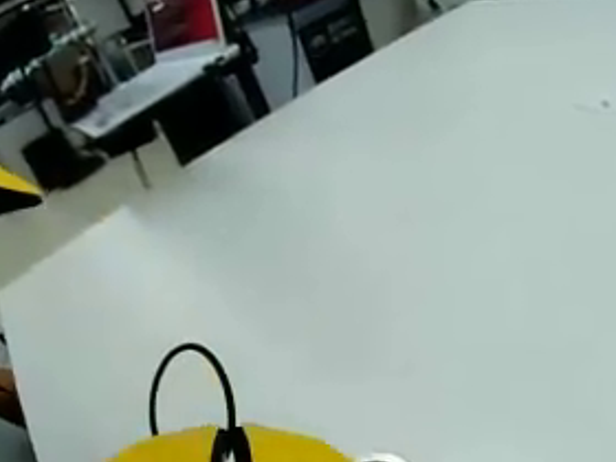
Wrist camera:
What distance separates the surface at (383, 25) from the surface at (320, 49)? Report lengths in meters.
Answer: ~0.422 m
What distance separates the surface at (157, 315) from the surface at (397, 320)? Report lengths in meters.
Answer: ~0.196 m
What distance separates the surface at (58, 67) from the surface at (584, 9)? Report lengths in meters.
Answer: ~4.115 m
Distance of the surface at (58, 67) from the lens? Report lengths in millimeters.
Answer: ~3571 mm
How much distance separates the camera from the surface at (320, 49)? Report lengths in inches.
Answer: ~83.5 in
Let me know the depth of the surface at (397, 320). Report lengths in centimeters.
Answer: ~28.8 cm
